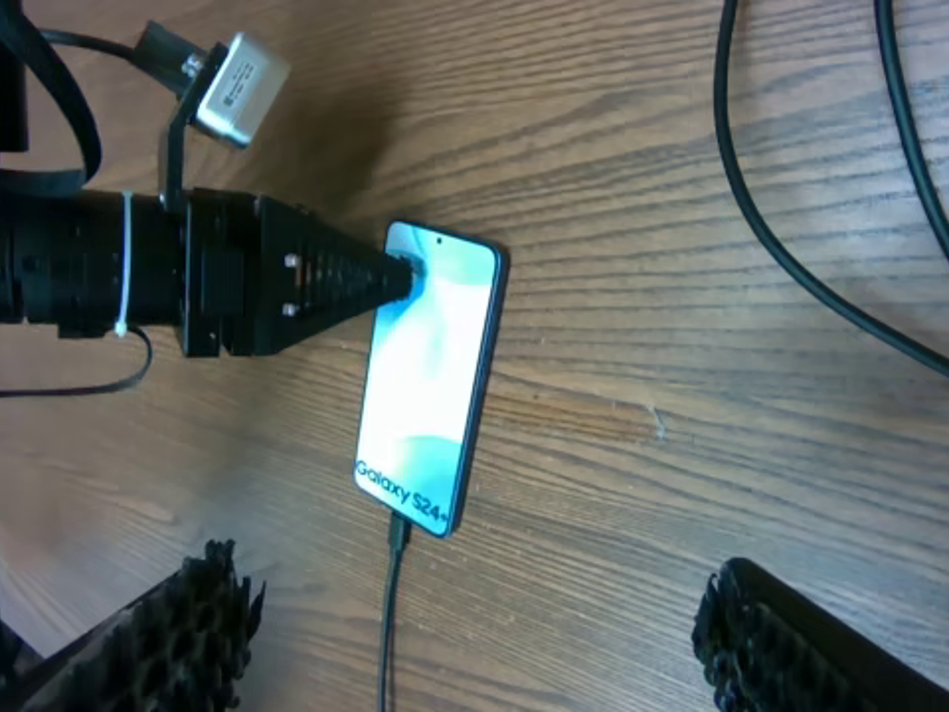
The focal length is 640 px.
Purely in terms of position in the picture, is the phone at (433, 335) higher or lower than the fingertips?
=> higher
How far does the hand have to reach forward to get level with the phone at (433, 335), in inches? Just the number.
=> 9.2
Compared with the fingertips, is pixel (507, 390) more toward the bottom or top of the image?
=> top
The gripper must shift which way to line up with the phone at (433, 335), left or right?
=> left
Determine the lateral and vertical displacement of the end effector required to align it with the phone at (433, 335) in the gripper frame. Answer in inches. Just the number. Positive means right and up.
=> (-1.3, -2.3)
